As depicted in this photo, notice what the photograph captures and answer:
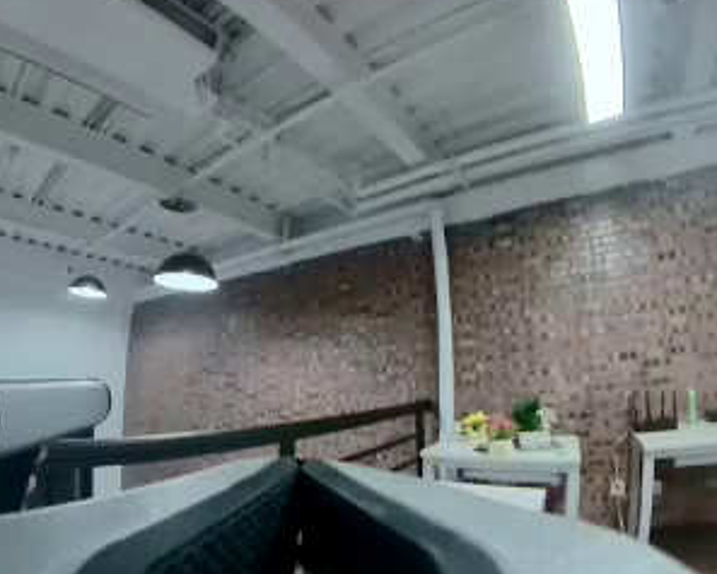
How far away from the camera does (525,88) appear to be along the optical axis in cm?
225.2

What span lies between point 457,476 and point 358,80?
2.493 m

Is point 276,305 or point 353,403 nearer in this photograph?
point 353,403

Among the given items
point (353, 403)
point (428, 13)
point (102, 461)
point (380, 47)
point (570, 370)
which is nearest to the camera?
point (102, 461)

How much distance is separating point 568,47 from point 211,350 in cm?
461.8

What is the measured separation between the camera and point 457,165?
8.075 ft

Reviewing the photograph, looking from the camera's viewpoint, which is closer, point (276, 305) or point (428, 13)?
point (428, 13)

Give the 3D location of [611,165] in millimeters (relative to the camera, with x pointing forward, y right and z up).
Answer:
(2371, 1859, 861)

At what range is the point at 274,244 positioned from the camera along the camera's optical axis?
3.994 m

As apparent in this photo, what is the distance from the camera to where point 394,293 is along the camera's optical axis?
3.171 meters

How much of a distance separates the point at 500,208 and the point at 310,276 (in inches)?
75.59

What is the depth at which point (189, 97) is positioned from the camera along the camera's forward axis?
1.750 metres

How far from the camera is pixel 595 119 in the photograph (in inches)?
66.37

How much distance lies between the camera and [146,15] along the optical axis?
1215mm

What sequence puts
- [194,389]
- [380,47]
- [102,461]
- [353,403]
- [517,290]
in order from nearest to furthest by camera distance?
1. [102,461]
2. [380,47]
3. [517,290]
4. [353,403]
5. [194,389]

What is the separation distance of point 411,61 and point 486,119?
1.236 meters

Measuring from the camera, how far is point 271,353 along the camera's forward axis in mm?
3798

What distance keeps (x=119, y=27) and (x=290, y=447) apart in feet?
6.761

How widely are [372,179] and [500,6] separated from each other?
1886 millimetres

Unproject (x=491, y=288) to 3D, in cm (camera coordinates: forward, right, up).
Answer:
(274.1, 100.6, -1.1)

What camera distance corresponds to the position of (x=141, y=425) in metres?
5.024

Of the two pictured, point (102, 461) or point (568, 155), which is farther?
point (568, 155)

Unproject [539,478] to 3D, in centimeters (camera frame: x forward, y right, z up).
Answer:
(164.3, 91.4, -94.0)
